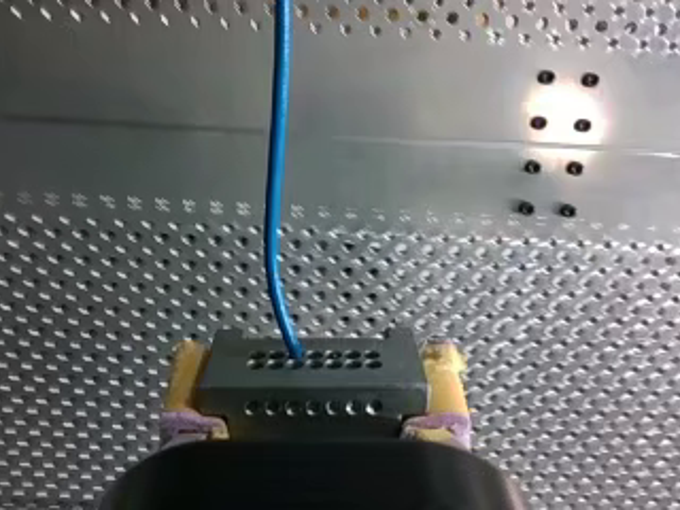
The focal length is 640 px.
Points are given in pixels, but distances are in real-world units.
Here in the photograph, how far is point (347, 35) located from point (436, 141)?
0.317ft

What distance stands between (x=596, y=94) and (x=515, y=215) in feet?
0.322

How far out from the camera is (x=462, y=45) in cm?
44.7

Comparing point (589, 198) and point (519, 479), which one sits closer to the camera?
point (589, 198)

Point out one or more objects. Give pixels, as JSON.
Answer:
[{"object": "dark grey connector", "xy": [313, 385]}, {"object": "blue cable", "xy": [277, 160]}]

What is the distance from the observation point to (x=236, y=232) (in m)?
0.477

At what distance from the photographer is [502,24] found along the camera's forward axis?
444 mm

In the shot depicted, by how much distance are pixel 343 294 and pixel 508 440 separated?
190 millimetres

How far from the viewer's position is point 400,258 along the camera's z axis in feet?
1.599

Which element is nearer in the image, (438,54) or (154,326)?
(438,54)

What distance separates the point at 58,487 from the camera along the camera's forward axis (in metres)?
0.530

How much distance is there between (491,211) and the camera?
1.577ft

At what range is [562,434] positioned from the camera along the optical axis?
53.5 cm

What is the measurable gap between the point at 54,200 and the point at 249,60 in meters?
0.178

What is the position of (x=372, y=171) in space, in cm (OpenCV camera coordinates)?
(2.4, -6.1, 46.9)

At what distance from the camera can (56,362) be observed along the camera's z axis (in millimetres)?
499

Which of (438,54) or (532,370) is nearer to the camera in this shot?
(438,54)

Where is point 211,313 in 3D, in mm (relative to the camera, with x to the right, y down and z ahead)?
(-101, 46, 494)
